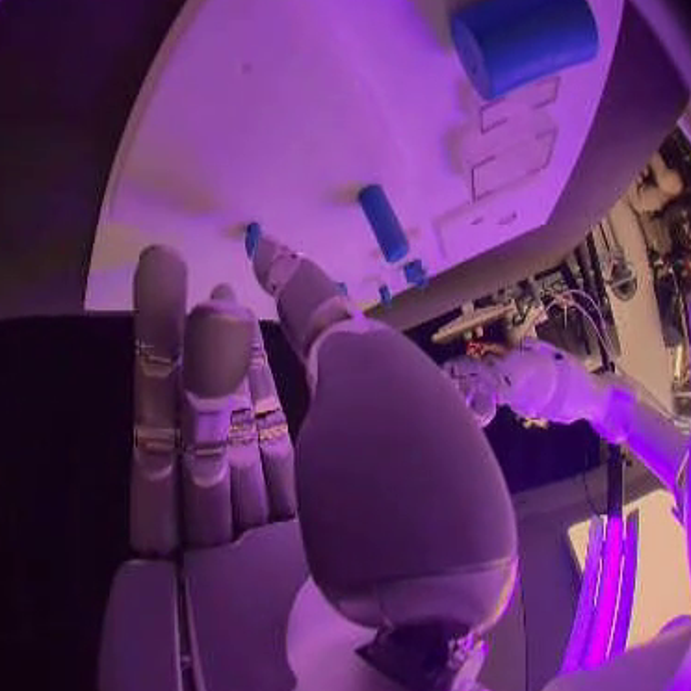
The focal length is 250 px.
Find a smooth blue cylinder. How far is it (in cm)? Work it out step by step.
Position in the image: (387, 229)
Edge pixels: (367, 186), (400, 259)
Size in pixels = sqrt((400 - 367)**2 + (259 - 186)**2) = 80 px
Real size ~ 4.2 cm
Distance = focal length * real size / size in pixels = 250 * 4.2 / 80 = 13.1 cm
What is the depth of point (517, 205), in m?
0.187
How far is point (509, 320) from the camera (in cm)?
143.1
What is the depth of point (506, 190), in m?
0.160
